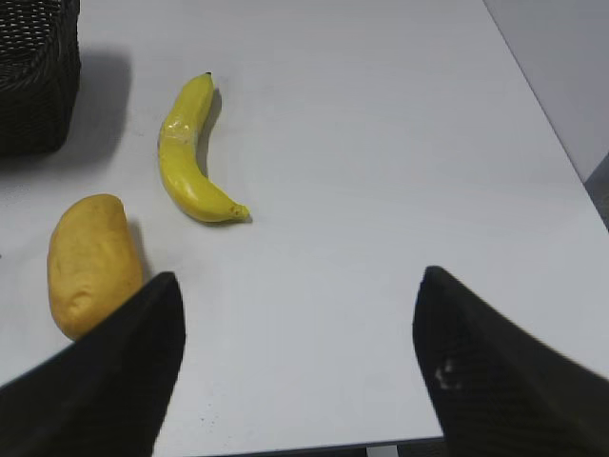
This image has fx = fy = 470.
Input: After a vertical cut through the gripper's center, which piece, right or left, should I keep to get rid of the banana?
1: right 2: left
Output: 1
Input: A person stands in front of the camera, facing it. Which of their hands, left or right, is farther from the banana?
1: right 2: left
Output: 2
